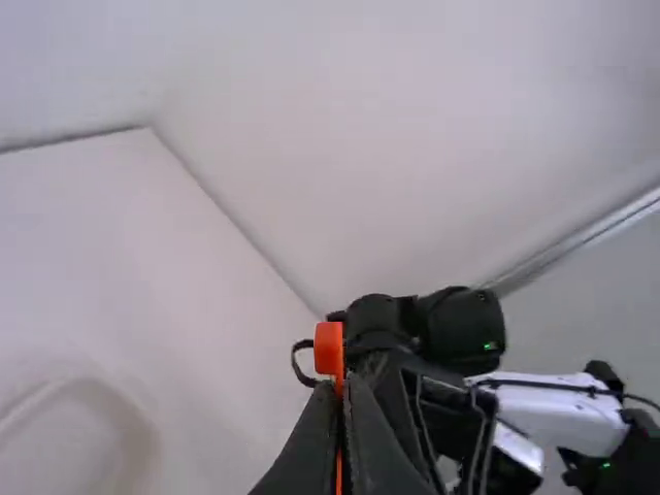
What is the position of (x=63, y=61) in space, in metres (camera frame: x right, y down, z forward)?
(-0.354, -0.244, 0.512)

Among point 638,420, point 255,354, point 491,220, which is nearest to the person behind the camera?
point 638,420

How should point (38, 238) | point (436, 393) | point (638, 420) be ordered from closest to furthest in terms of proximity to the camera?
point (436, 393) < point (638, 420) < point (38, 238)

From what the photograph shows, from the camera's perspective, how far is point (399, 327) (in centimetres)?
31.8

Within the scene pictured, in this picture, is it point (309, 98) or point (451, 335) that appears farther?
point (309, 98)

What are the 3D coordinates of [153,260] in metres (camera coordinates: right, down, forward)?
(-0.311, 0.015, 0.671)

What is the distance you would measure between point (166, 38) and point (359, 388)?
0.744m

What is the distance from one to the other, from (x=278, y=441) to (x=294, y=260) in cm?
44.8

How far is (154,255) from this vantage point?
2.232 ft

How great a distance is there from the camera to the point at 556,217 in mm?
884

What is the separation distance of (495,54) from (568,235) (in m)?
0.417

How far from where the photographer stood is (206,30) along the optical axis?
2.430 feet

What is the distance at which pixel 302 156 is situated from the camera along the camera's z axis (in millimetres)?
898

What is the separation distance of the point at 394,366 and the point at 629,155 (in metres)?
0.867

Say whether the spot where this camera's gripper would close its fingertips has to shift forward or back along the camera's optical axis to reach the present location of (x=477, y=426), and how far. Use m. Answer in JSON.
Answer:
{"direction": "forward", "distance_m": 0.117}

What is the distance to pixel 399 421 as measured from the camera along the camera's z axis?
0.629 feet

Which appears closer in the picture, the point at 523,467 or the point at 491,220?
the point at 523,467

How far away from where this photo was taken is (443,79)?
800 millimetres

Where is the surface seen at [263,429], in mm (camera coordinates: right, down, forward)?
(-122, 289, 651)

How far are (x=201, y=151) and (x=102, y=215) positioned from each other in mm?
339

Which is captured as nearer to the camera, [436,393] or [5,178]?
[436,393]

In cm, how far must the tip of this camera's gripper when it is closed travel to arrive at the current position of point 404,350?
20.3

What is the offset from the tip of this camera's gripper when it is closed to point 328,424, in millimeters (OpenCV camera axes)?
(-2, -4, -25)

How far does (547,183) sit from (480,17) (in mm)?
361

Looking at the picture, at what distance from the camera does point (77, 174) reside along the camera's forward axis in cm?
64.3

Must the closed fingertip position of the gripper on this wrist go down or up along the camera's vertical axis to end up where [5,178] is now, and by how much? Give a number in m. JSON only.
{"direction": "up", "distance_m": 0.131}

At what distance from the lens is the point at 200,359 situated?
24.80 inches
